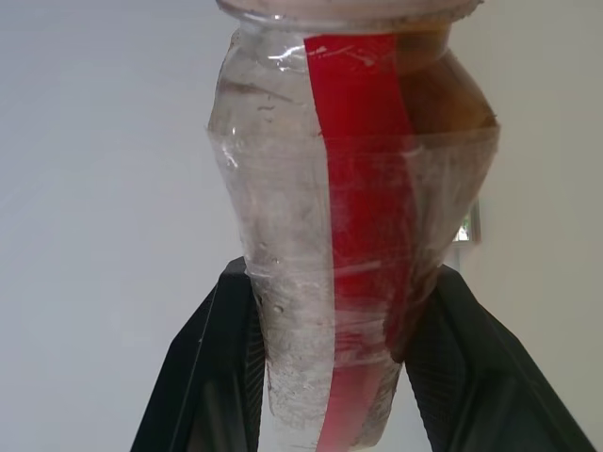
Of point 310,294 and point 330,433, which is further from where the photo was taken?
point 330,433

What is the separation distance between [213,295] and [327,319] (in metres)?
0.02

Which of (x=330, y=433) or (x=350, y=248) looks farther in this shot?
(x=330, y=433)

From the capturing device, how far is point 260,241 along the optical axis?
6.3 cm

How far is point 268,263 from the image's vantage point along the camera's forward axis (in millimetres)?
65

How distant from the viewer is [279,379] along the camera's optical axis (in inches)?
3.25

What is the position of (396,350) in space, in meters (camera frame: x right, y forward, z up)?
(0.019, 0.076, -0.025)

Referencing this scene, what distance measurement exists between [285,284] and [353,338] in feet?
0.06

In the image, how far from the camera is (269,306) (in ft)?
0.23

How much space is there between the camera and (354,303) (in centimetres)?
6.5

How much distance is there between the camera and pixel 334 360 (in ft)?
0.24

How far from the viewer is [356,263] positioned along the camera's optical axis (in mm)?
61

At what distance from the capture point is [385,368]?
0.258ft

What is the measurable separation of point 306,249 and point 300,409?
4.8 cm

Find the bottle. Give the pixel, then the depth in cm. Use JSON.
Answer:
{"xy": [283, 235], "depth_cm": 6.1}

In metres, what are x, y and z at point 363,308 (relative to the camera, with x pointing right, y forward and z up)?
(0.011, 0.066, -0.014)

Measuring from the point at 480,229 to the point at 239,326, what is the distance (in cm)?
51.9

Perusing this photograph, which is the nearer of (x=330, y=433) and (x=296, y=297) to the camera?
(x=296, y=297)
